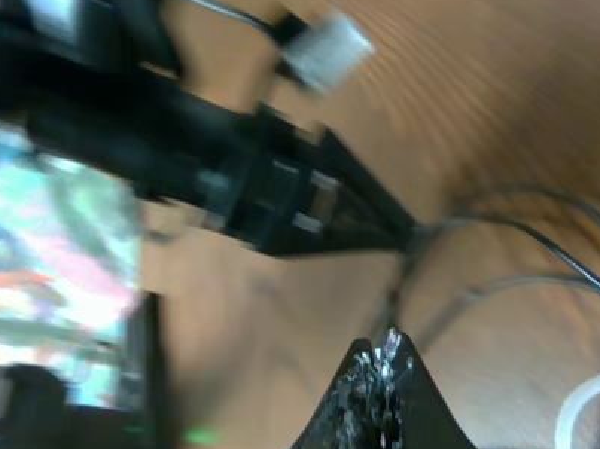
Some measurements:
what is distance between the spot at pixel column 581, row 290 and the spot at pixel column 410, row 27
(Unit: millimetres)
Roughly 349 millimetres

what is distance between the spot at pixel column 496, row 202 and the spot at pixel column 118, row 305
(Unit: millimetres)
Roughly 1036 millimetres

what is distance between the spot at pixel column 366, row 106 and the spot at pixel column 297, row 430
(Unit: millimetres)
Roughly 315 millimetres

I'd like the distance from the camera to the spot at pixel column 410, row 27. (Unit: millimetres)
Roughly 499 millimetres

